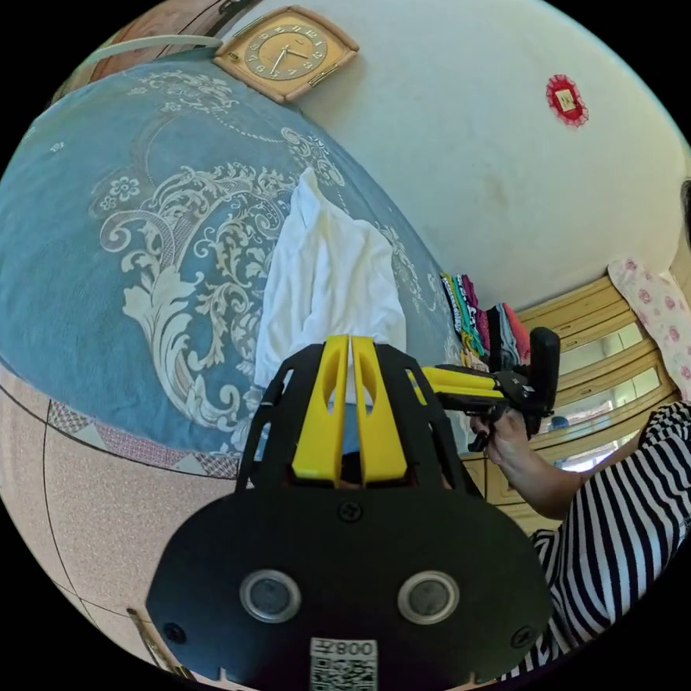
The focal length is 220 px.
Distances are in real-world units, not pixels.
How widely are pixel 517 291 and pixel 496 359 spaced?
621 mm

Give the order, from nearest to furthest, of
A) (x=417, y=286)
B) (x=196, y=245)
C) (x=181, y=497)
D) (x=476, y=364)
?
(x=196, y=245), (x=181, y=497), (x=417, y=286), (x=476, y=364)

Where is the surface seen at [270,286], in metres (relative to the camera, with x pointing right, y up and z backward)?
(-0.087, 0.068, -0.239)

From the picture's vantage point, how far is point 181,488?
1.390 ft

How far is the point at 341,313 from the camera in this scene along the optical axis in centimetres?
31.1

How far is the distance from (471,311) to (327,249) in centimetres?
83.0

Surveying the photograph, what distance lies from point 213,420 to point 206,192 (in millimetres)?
263

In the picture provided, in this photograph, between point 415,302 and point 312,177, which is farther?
point 415,302

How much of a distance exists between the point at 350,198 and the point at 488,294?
1304mm

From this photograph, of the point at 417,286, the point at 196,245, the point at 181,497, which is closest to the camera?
the point at 196,245

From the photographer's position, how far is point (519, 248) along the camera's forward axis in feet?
3.19

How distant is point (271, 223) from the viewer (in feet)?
0.90

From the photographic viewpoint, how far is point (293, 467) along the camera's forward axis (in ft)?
0.20

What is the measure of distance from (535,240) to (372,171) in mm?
1026

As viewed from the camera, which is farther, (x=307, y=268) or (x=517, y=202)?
(x=517, y=202)

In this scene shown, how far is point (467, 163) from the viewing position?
639 millimetres

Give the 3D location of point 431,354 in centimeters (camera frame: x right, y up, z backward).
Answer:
(24.2, -2.5, -58.4)

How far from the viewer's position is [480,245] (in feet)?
3.31

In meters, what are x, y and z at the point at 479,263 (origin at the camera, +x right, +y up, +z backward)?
(0.811, 0.495, -1.122)

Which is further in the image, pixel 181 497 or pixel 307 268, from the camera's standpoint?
pixel 181 497

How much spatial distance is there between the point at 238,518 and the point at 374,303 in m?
0.38

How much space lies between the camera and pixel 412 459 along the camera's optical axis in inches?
2.49

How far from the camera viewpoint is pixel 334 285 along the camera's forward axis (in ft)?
1.04
